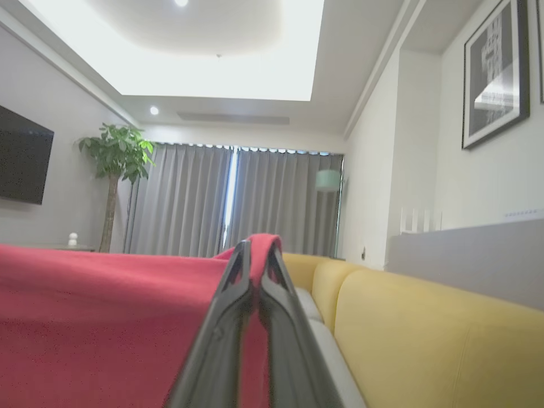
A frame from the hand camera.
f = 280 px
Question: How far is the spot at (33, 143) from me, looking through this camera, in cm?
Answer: 233

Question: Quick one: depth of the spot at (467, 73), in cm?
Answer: 156

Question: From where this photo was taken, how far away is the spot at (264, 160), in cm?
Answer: 395

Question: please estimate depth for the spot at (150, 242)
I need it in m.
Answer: 3.85

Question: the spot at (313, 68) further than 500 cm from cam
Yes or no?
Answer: no

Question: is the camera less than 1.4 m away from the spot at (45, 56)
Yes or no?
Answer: no

